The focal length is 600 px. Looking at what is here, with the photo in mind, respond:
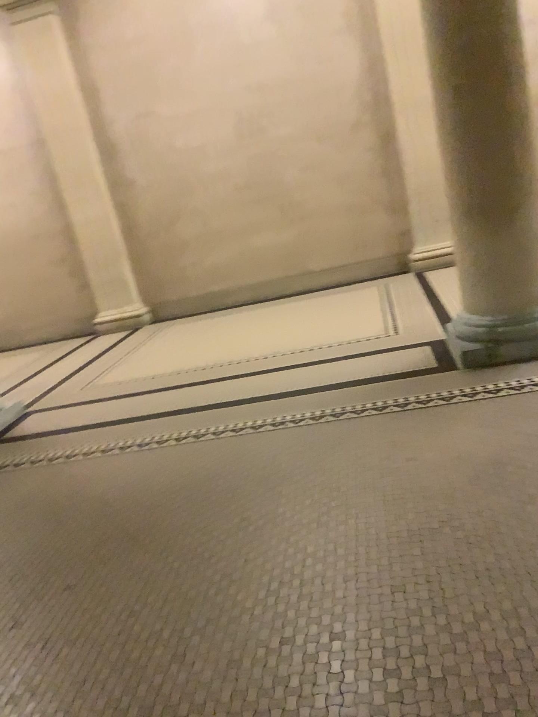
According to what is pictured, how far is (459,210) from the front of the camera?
368 centimetres

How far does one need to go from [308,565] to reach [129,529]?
98cm

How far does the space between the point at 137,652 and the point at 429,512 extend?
46.5 inches

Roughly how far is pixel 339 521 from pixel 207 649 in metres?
0.77

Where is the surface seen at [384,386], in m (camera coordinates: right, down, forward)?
(0.75, 0.23, 3.83)

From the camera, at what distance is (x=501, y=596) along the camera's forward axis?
1818 millimetres

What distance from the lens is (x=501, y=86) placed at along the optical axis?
344 cm

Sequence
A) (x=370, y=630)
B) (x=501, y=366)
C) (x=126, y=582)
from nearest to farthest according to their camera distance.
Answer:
(x=370, y=630)
(x=126, y=582)
(x=501, y=366)

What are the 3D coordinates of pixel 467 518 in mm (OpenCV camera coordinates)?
(752, 629, 2242)

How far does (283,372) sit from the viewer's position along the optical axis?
15.0 ft

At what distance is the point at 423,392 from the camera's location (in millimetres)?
3564

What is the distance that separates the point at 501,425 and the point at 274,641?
5.36 ft

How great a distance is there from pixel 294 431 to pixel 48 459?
1.70 metres

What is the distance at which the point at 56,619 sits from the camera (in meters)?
2.22

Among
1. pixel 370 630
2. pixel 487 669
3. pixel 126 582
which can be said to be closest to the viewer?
pixel 487 669

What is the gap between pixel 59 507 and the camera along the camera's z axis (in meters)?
3.19

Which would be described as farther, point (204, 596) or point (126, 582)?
point (126, 582)

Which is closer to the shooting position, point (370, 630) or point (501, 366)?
point (370, 630)

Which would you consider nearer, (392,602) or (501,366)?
(392,602)

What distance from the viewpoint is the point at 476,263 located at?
12.2 feet

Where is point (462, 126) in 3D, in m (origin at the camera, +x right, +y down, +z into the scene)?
(1.15, -1.33, 3.53)

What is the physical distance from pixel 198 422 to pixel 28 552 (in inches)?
55.9

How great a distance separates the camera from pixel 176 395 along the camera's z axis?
462 centimetres
